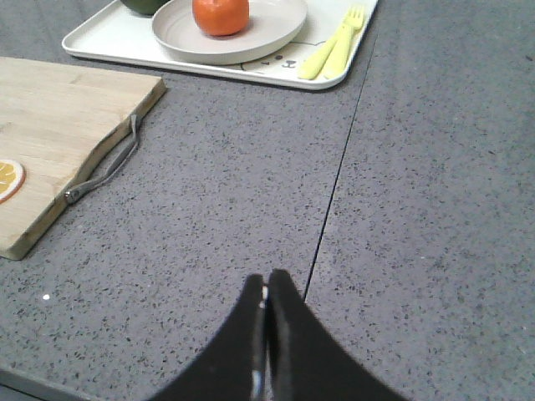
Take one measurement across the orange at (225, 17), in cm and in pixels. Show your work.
Physical size ≈ 6.8 cm
Opposite edges: (194, 17), (248, 17)
Size in pixels = 248 − 194 = 54 px
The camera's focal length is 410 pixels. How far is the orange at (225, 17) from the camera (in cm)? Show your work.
Depth = focal length × physical size ÷ size in pixels = 410 × 6.8 ÷ 54 = 51.6 cm
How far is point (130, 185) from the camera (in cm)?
36.9
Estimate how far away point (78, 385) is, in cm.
25.3
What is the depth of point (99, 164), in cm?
39.1
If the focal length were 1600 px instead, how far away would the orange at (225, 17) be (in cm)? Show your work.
Depth = focal length × physical size ÷ size in pixels = 1600 × 6.8 ÷ 54 = 201.5 cm
